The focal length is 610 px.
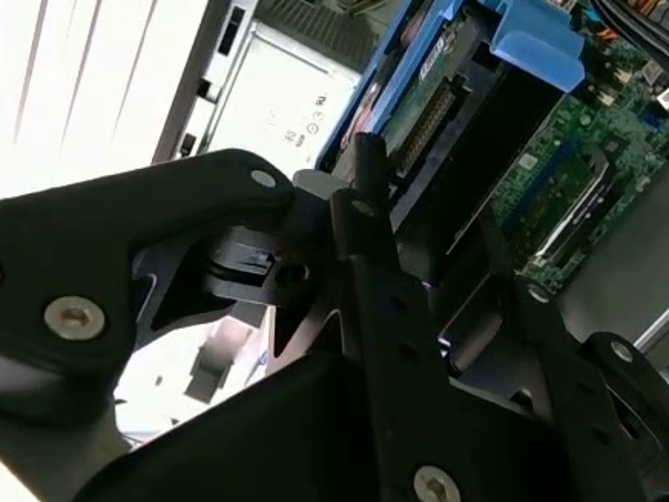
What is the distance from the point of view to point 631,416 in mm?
104

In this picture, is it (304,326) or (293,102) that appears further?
(293,102)

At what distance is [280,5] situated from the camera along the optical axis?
36.6 centimetres

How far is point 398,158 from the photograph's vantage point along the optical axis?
0.139 meters

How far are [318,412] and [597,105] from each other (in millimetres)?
455

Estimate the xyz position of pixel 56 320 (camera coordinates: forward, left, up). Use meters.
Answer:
(0.070, 0.031, -0.008)

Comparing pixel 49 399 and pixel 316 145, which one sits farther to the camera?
pixel 316 145

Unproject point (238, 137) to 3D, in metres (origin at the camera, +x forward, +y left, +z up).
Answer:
(0.357, 0.056, 0.066)

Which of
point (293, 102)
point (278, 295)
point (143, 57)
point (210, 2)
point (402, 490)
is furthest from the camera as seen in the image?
point (143, 57)

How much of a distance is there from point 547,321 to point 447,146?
0.141ft

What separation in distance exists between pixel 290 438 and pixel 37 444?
0.028 m

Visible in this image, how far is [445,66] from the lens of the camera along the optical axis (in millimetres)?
134

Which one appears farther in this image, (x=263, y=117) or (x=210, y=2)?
(x=263, y=117)

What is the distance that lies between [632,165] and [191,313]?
0.474 m

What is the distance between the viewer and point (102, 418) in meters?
0.074

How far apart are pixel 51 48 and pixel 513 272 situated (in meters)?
0.494

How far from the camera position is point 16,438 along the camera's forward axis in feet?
0.224

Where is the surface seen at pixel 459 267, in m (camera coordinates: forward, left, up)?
(0.137, -0.028, -0.004)

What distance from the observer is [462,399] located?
8.8 centimetres

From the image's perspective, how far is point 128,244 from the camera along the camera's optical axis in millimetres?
84

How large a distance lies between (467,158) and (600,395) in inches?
2.25

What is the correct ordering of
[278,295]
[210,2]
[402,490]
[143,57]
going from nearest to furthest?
1. [402,490]
2. [278,295]
3. [210,2]
4. [143,57]

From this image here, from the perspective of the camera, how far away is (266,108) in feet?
1.135
